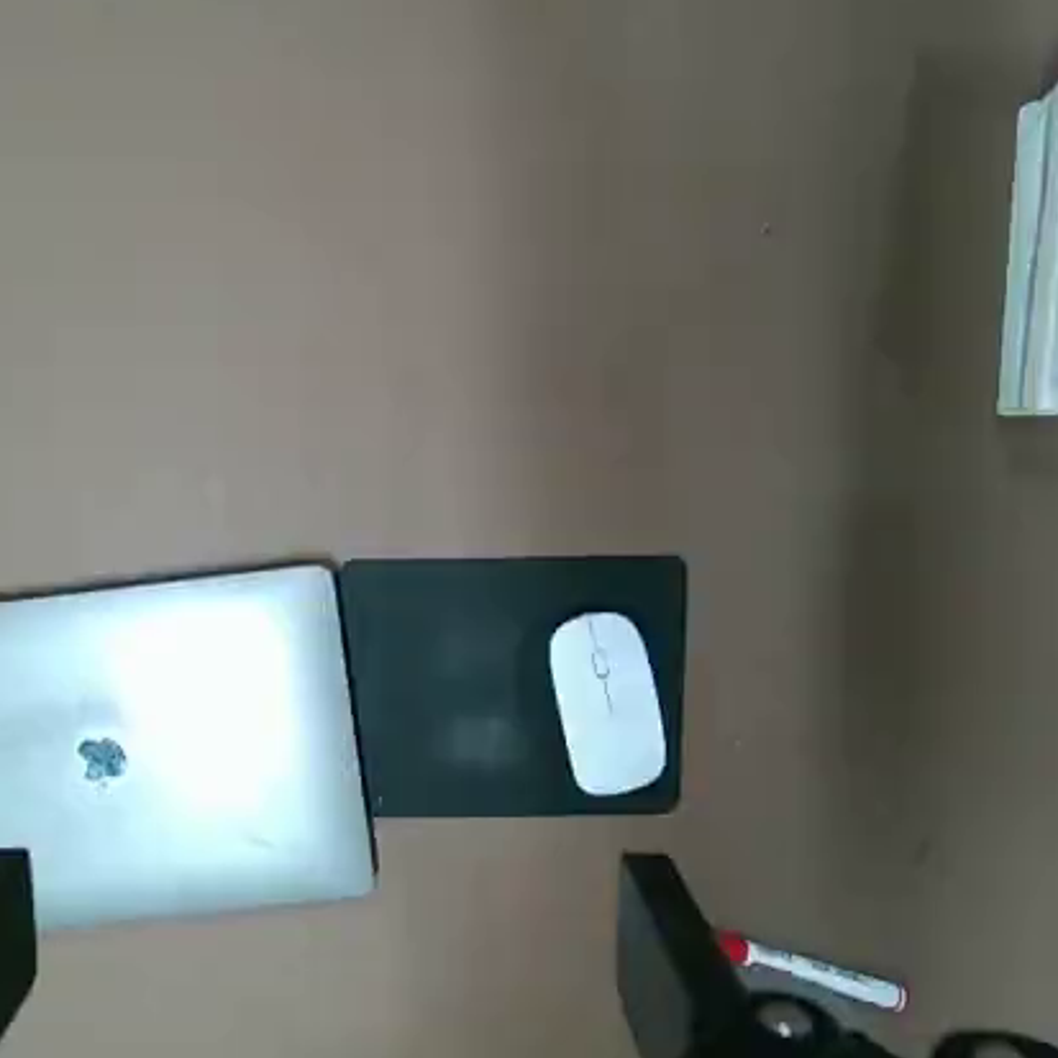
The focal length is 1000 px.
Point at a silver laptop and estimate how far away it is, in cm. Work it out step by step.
Pixel: (152, 736)
Edges: (84, 594), (123, 917)
Span in the image = √((123 - 84)² + (917 - 594)²) = 325 px
True span ≈ 20.7 cm
Distance = focal length × true span / span in the image = 1000 × 20.7 / 325 = 63.7 cm
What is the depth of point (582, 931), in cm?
63.2
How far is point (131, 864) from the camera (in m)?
0.616
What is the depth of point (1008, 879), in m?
0.625
